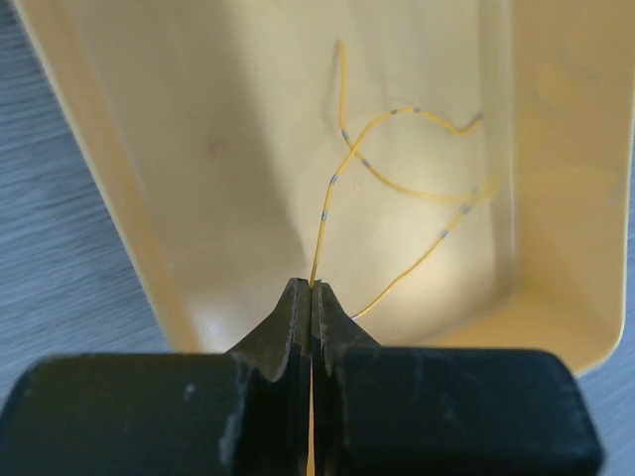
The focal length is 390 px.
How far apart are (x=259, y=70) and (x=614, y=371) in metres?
0.338

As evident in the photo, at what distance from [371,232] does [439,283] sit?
5.3 centimetres

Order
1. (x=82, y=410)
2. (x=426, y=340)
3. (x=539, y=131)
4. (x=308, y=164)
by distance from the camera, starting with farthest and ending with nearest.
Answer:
1. (x=426, y=340)
2. (x=539, y=131)
3. (x=308, y=164)
4. (x=82, y=410)

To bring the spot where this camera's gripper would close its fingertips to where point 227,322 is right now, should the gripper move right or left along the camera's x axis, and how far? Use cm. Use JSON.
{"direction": "left", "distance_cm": 3.5}

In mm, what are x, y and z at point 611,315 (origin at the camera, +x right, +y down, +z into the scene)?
(133, 35, 175)

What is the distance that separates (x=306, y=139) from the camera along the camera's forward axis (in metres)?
0.161

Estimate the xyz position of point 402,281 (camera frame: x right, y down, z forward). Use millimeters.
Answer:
(42, 21, 197)

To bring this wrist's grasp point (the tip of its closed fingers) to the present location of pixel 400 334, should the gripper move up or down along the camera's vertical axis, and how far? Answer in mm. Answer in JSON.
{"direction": "down", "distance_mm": 32}

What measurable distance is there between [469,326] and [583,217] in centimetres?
8.0

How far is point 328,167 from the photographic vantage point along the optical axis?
0.549 ft

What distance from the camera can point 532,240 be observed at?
0.206m

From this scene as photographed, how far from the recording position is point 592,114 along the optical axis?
6.27 inches

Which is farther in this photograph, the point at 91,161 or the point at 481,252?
the point at 481,252

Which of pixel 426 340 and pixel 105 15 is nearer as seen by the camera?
pixel 105 15

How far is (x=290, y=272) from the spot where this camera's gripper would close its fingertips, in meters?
0.024

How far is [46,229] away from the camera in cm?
13.5

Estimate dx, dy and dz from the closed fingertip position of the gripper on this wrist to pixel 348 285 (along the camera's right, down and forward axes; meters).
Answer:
(0.018, 0.003, 0.036)

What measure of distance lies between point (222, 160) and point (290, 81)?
0.134 ft

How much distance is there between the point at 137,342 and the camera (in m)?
0.156

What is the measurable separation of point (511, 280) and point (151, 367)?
0.229 metres

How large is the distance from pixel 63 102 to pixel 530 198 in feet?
0.681

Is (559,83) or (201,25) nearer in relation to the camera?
(201,25)

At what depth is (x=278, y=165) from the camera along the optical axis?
0.158m

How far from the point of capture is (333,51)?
0.512 ft

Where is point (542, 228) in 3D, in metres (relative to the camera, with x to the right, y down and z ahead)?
(0.115, -0.006, 0.198)

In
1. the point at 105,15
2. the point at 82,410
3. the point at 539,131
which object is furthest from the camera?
the point at 539,131

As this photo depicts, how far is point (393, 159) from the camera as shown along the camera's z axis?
17.9cm
